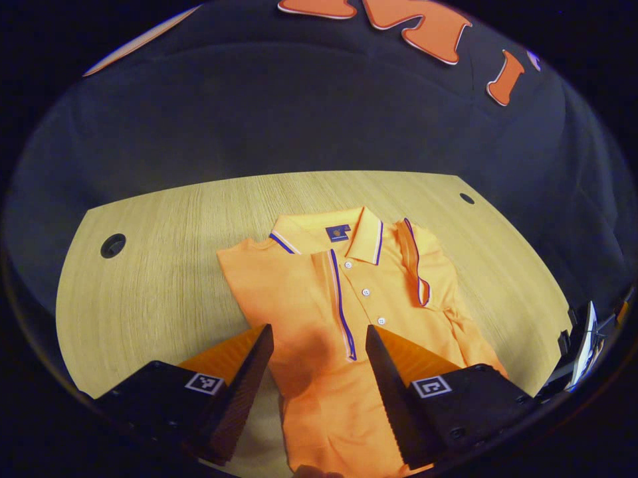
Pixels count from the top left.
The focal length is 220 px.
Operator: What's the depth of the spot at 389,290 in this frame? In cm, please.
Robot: Maybe 24.6 centimetres.
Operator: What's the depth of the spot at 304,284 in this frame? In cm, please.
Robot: Somewhere near 22.8 centimetres.
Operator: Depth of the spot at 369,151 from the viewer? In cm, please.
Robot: Its depth is about 39.5 centimetres.
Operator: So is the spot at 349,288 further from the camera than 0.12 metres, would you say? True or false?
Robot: true
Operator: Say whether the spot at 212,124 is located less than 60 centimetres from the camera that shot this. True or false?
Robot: true
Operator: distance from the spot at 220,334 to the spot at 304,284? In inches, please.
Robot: Somewhere around 4.4 inches.
